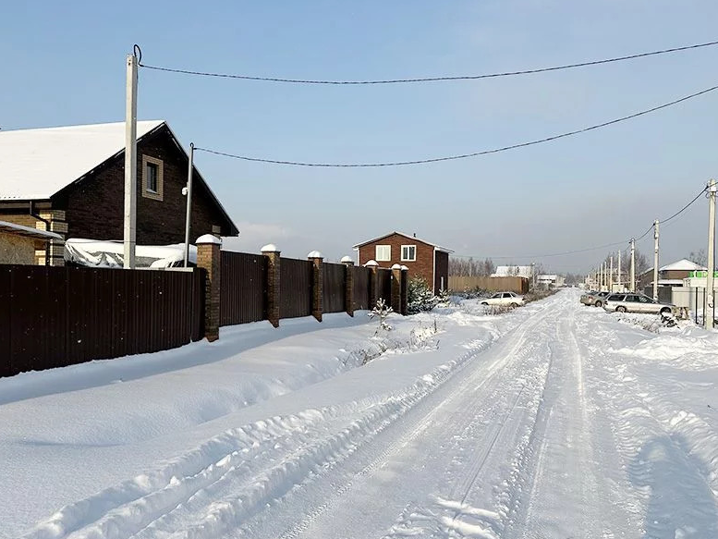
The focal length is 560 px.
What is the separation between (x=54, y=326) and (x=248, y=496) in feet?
18.3

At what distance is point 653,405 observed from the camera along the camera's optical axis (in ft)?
28.2

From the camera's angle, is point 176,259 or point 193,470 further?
point 176,259

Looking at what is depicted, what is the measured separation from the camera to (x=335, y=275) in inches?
825

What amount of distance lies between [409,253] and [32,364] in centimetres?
4222

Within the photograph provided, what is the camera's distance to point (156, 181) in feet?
70.2

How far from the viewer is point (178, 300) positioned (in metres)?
11.4

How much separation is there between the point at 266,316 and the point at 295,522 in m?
11.4

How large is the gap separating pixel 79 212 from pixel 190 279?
815 cm

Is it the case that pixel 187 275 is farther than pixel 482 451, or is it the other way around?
pixel 187 275

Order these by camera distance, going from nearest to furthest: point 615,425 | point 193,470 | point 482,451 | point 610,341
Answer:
point 193,470, point 482,451, point 615,425, point 610,341

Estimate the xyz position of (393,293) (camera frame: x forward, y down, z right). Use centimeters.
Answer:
(2724, 119, 166)

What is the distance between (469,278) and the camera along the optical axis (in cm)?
7161

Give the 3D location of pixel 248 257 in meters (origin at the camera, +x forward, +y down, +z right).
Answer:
(14.45, -0.30, -2.88)

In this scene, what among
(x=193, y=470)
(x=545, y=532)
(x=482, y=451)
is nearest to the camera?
(x=545, y=532)

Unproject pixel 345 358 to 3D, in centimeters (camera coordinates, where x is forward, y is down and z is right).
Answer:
(1253, 201, -32)

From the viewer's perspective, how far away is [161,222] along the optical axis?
21.4m

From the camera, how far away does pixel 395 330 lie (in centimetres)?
1914

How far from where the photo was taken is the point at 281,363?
10709mm

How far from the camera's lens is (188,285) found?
1177 centimetres

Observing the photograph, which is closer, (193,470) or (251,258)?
(193,470)

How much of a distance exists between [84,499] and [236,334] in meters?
9.23

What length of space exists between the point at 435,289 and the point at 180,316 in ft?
128
